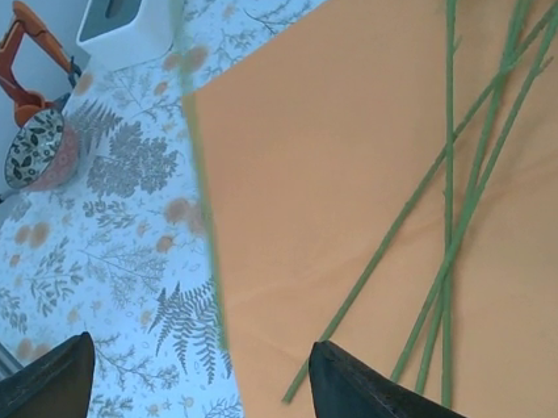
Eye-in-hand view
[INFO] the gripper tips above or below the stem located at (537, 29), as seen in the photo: below
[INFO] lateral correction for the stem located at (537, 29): right
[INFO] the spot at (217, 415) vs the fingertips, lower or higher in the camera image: lower
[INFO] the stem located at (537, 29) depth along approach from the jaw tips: 31 centimetres
